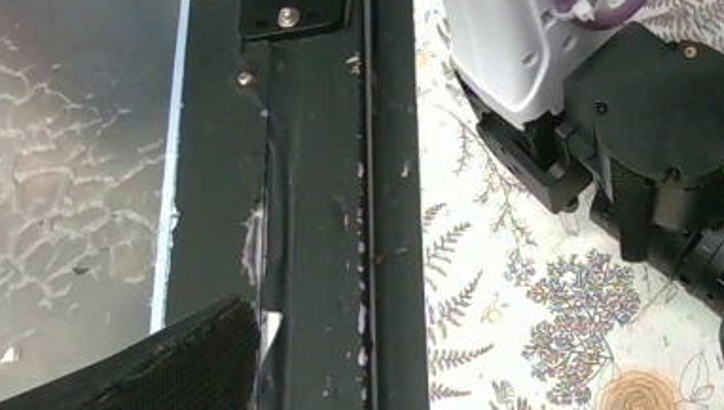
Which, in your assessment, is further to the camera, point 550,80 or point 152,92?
point 152,92

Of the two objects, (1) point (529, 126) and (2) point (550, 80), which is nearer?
(2) point (550, 80)

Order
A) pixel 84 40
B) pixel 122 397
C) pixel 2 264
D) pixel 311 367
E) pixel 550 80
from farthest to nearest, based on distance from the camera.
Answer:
pixel 84 40, pixel 2 264, pixel 311 367, pixel 550 80, pixel 122 397

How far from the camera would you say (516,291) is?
0.443 m

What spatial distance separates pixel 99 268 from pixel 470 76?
29.0 centimetres

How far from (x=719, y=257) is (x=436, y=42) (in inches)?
10.16

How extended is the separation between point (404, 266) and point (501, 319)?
0.213 feet

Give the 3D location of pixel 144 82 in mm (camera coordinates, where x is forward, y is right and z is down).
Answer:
(578, -142, -82)

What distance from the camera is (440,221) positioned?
0.474 metres

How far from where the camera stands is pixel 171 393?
11.6 cm

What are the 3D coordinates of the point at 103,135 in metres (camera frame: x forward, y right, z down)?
(0.570, -0.166, -0.045)

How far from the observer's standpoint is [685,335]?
0.405 meters

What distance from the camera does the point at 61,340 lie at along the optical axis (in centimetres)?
51.7

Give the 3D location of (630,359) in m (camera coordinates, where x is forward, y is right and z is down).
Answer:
(0.409, 0.139, 0.080)

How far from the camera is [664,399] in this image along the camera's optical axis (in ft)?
1.301

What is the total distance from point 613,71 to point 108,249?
0.351m

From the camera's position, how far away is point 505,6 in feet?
0.962

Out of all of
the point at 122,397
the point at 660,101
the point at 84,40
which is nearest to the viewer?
the point at 122,397

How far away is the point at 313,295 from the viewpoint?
1.570 feet

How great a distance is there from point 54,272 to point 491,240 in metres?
0.272

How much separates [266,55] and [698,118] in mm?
339

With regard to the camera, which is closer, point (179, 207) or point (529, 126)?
point (529, 126)

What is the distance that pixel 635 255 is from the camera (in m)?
0.347
